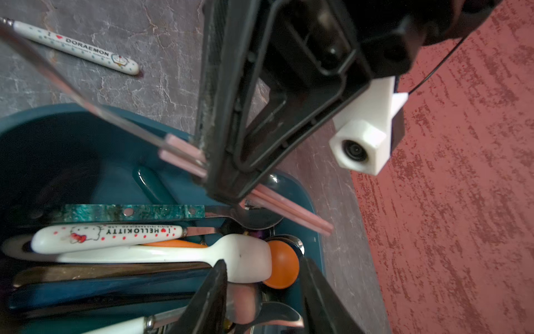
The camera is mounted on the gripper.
[INFO] the orange spoon near (286, 267) horizontal offset from tool tip (millimetres; use signs: + is right): +22
[INFO] jaw tips to the orange spoon near (286, 267) forward along the tool axis (millimetres): 61
